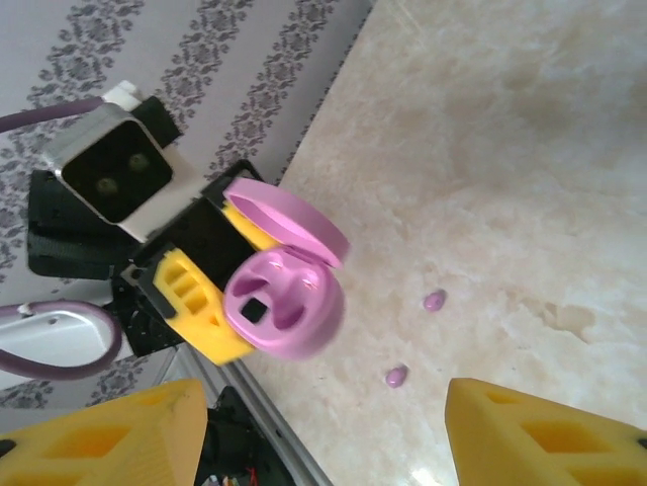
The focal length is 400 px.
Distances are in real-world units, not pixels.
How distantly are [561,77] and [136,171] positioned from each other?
432mm

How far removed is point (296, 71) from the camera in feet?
2.435

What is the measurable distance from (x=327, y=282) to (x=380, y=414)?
336 millimetres

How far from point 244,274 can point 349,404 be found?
33.9 centimetres

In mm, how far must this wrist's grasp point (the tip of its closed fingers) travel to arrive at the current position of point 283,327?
51

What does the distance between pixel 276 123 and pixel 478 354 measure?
56.0cm

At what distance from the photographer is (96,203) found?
18.1 cm

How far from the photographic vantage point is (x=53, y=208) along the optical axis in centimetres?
25.1

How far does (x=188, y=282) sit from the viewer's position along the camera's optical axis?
185mm

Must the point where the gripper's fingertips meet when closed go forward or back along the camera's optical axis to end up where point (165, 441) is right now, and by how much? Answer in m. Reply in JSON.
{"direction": "back", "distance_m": 0.021}

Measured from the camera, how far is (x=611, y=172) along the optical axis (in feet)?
1.153

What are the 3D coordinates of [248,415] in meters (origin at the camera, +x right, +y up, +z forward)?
(-0.108, -0.240, 0.565)

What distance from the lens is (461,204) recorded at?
44.7cm

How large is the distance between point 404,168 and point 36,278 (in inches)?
23.00

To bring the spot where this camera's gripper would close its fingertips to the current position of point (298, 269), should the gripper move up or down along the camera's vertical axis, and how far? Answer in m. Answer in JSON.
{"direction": "up", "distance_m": 0.027}

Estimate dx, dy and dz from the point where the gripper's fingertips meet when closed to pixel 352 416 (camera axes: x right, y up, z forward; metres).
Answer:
(0.032, -0.157, 0.358)

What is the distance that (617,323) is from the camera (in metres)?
0.312

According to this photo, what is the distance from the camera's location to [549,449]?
0.072m

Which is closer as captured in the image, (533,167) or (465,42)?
(533,167)

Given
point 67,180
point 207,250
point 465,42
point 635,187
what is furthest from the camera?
point 465,42

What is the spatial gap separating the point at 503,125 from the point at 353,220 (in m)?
0.222

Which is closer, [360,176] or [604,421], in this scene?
[604,421]

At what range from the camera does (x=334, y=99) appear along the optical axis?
697 mm

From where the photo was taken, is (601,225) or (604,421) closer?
(604,421)

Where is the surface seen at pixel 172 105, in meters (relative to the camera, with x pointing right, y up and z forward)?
(-0.247, 0.230, 0.644)

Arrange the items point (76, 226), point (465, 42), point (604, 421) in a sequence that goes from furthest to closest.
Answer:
1. point (465, 42)
2. point (76, 226)
3. point (604, 421)

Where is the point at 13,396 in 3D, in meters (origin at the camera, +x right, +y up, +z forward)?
(-0.490, -0.235, 0.622)
